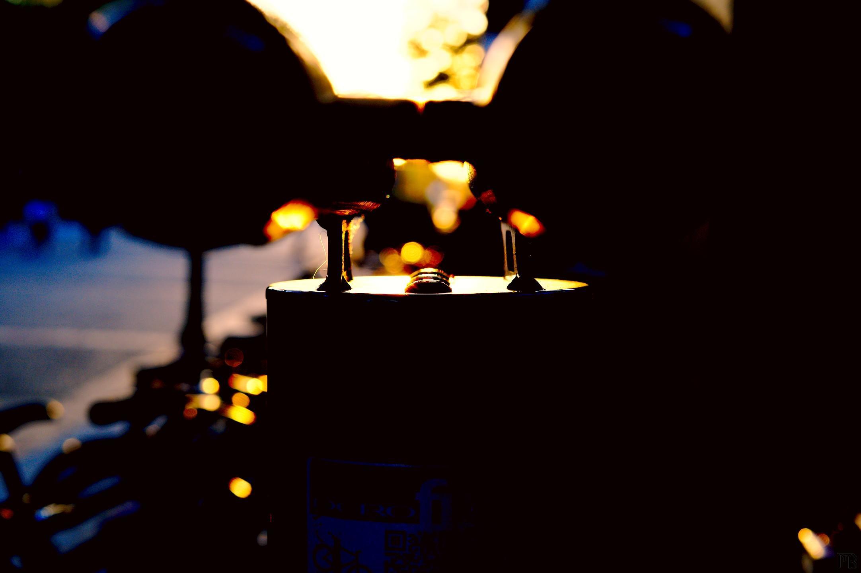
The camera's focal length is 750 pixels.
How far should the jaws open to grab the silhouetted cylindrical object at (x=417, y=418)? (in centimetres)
11.5 cm
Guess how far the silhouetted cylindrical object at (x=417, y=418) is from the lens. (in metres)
About 0.225 m from the camera.
